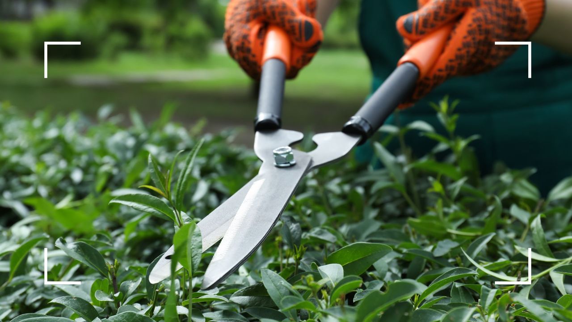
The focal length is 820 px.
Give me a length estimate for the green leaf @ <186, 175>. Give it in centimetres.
7.1 cm
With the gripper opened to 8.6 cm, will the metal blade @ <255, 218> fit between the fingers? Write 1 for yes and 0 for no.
1
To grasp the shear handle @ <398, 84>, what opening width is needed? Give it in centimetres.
3.3 cm
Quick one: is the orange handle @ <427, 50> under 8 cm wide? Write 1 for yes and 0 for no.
1
